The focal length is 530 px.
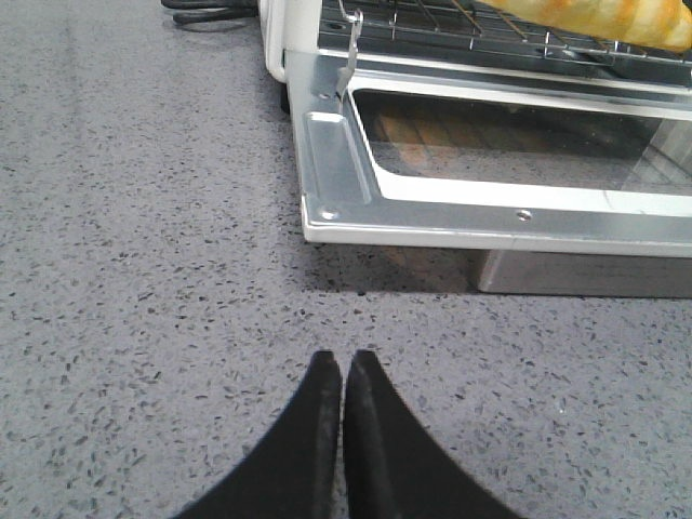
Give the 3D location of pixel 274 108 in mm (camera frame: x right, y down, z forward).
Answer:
(-46, -82, 337)

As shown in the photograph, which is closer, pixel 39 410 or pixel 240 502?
pixel 240 502

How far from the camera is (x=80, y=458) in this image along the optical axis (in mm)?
139

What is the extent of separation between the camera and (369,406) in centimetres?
8.8

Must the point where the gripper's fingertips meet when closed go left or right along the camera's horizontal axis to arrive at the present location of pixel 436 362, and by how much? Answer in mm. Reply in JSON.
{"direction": "right", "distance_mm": 31}

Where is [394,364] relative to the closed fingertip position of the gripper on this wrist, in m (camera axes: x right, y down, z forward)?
(0.016, 0.009, 0.062)

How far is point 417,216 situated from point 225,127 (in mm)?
159

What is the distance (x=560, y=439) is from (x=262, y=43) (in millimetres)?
377

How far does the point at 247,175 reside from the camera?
26.5cm

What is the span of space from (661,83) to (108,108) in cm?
34.4

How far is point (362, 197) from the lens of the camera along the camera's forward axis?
0.195 metres

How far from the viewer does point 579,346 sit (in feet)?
0.651

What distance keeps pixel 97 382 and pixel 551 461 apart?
0.135 metres

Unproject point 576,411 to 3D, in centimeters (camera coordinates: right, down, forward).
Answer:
(7.4, 5.6, 17.4)

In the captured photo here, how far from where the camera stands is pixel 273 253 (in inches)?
8.55

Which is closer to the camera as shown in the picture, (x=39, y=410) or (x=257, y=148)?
(x=39, y=410)

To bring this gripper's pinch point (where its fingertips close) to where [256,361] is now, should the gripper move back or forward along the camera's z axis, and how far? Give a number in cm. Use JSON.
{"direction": "forward", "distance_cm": 5.5}

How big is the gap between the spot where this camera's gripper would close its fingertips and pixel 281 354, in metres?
0.063

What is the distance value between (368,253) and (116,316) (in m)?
0.100

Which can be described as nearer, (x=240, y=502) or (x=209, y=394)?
(x=240, y=502)

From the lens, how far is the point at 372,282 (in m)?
0.211

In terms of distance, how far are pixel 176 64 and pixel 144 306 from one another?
24.7cm

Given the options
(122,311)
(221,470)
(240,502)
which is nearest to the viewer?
(240,502)

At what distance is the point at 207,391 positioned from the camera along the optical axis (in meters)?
0.160

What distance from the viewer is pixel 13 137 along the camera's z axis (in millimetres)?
264

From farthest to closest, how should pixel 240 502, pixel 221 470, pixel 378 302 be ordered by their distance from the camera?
pixel 378 302 > pixel 221 470 > pixel 240 502

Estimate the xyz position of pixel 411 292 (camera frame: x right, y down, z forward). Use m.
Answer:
(0.025, 0.021, 0.209)
